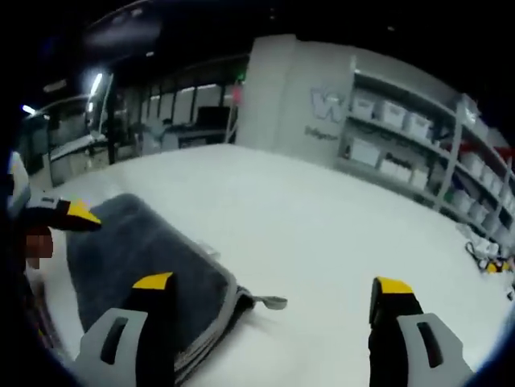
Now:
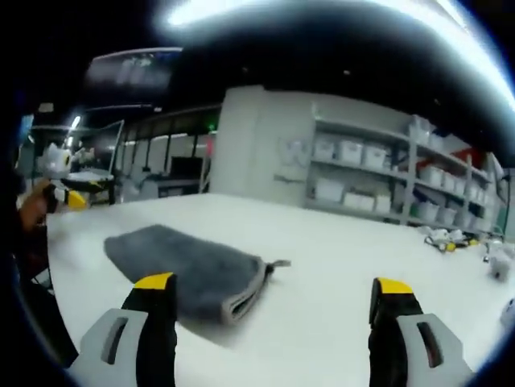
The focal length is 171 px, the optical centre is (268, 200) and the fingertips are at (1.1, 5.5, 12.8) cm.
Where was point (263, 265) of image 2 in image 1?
[234, 293]
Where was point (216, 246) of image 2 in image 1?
[172, 238]
